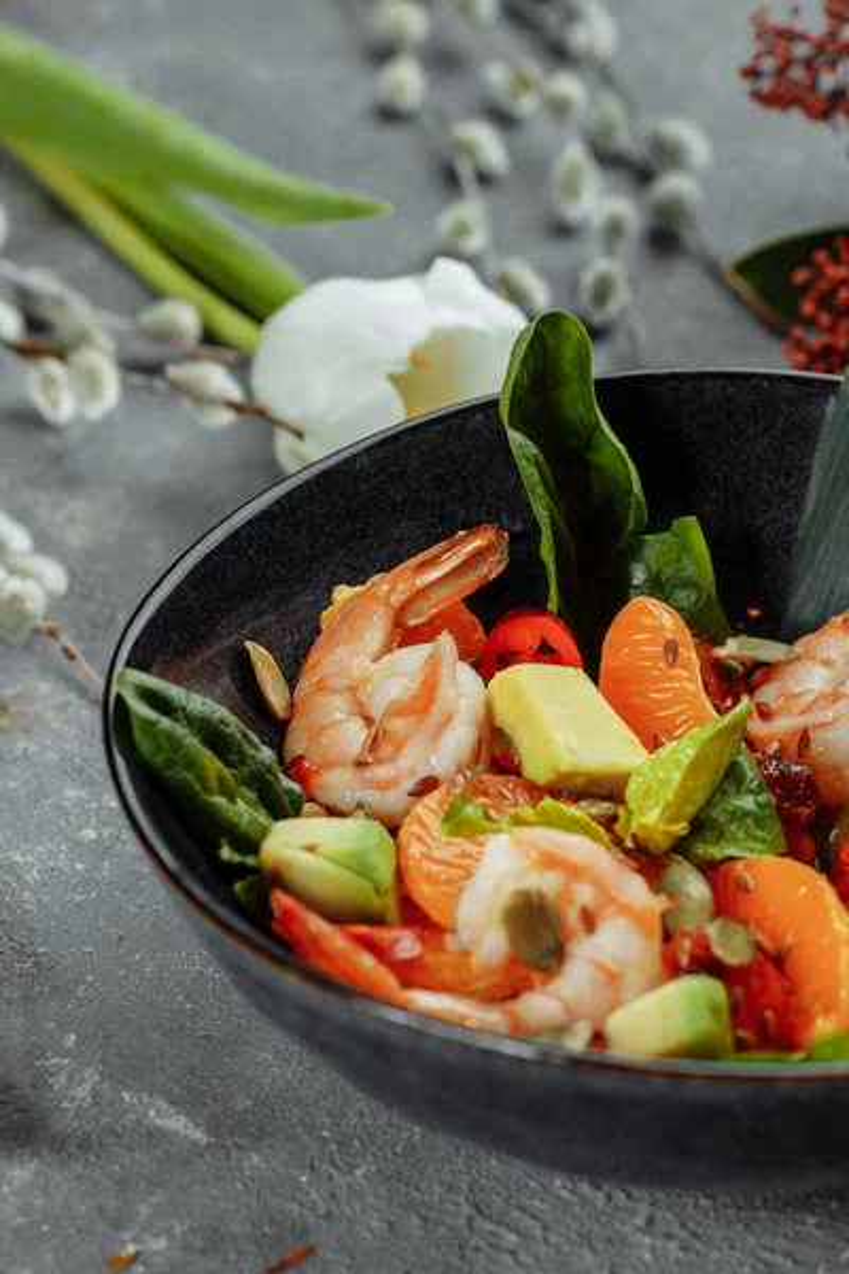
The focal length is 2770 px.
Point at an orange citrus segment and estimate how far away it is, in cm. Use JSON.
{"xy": [652, 672], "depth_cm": 56.5}
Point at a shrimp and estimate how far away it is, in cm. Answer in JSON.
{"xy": [582, 920], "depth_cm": 49.4}
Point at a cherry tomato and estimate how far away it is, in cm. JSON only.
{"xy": [529, 642], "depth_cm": 58.4}
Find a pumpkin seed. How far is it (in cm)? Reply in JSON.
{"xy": [270, 680], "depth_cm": 57.4}
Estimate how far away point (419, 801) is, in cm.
54.0
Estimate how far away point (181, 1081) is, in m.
0.558
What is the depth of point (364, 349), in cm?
67.6
